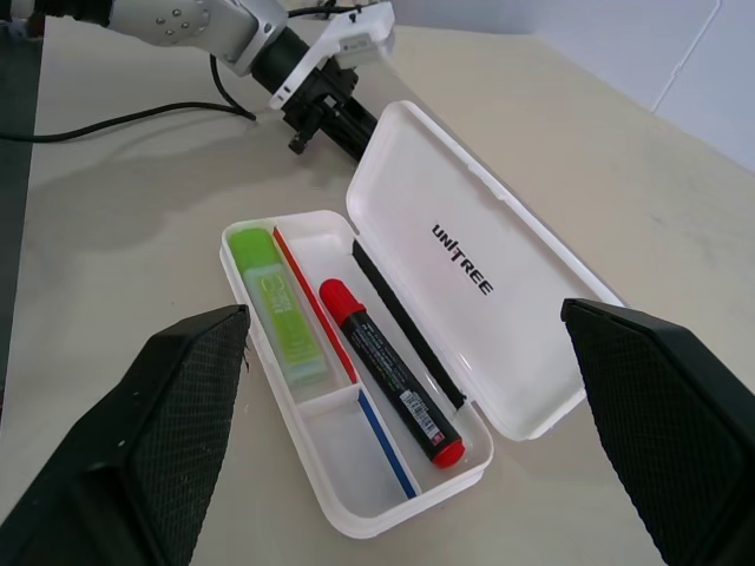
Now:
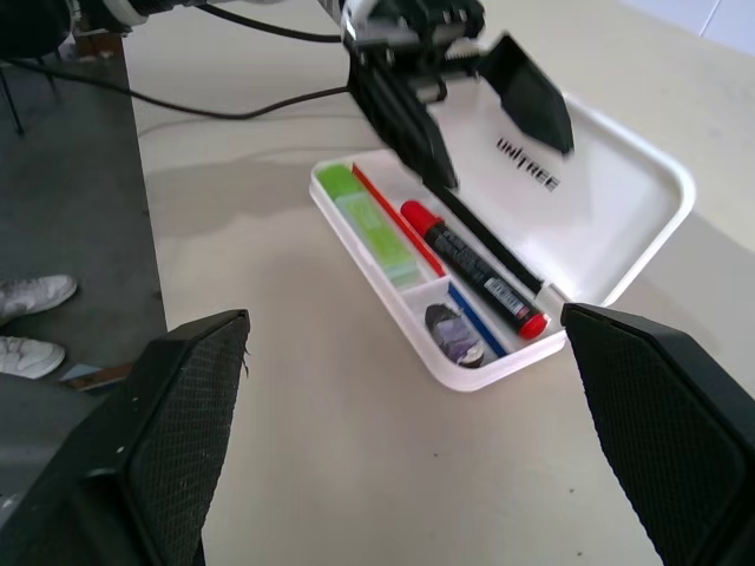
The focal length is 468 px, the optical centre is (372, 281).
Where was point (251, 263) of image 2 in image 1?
[131, 343]
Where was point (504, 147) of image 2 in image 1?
[439, 235]
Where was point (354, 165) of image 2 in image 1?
[275, 228]
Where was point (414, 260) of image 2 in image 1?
[324, 356]
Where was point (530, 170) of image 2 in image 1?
[464, 266]
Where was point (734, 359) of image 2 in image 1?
hidden
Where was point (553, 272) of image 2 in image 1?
[480, 385]
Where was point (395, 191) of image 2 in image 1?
[317, 264]
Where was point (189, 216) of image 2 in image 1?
[67, 273]
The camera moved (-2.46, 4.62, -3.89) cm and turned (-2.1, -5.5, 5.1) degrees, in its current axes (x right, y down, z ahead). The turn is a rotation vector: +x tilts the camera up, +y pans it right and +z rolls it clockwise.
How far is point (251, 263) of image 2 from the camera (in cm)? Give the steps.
Match in image 1: (131, 343)
Lens distortion: small
Without the rotation = (131, 343) rotated by (2.1, 5.5, -5.1) degrees = (192, 342)
Disparity in y = 342 - 263 = 79 px
Pixels from centre = 342 - 281 = 61 px
Depth = (focal length × move down - pixels from centre × move ahead) / disparity = (468 × 4.62 - 61 × (-3.89)) / 79 = (2162.16 - (-237.29)) / 79 = 2399.45 / 79 = 30.4 cm
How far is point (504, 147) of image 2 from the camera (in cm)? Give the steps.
Match in image 1: (439, 235)
Lens distortion: small
Without the rotation = (439, 235) rotated by (2.1, 5.5, -5.1) degrees = (481, 209)
Disparity in y = 209 - 147 = 62 px
Pixels from centre = 209 - 281 = -72 px
Depth = (focal length × move down - pixels from centre × move ahead) / disparity = (468 × 4.62 - (-72) × (-3.89)) / 62 = (2162.16 - 280.08) / 62 = 1882.08 / 62 = 30.4 cm
